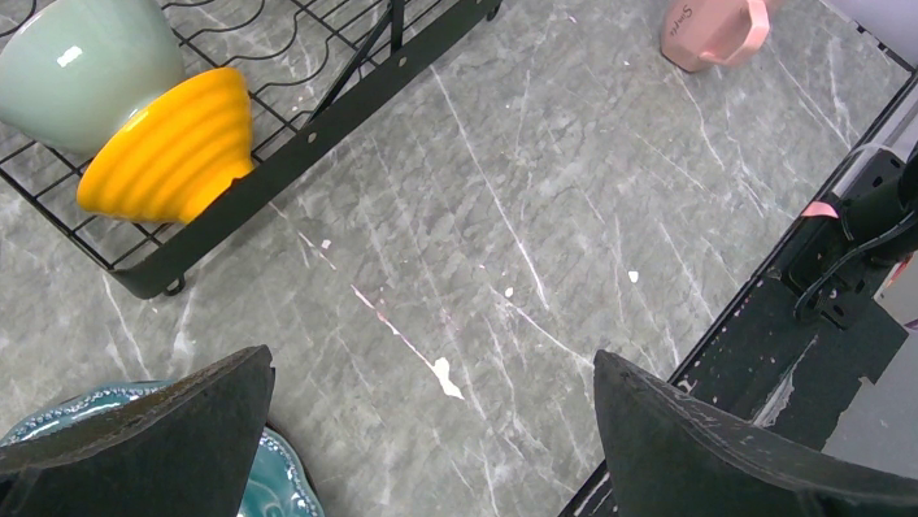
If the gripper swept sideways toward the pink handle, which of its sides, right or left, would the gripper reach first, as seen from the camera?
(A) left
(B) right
A
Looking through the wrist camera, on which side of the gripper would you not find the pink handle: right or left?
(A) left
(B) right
A
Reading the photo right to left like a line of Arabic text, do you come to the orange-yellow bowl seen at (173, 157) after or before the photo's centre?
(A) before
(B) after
B
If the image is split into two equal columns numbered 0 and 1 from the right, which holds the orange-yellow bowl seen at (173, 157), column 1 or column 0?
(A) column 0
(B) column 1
B
